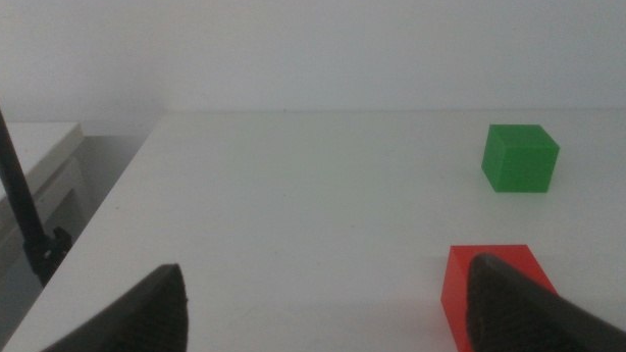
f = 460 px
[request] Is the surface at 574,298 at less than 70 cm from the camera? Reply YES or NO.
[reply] YES.
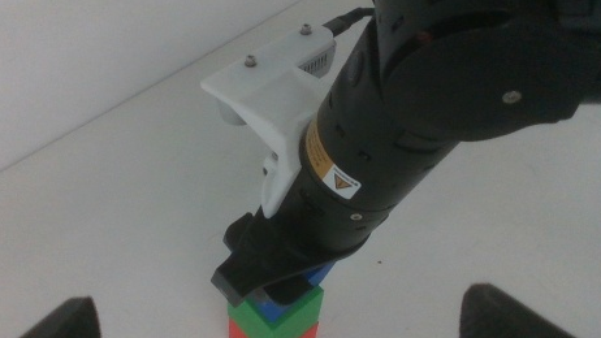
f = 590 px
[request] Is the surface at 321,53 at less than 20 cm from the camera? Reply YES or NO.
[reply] NO.
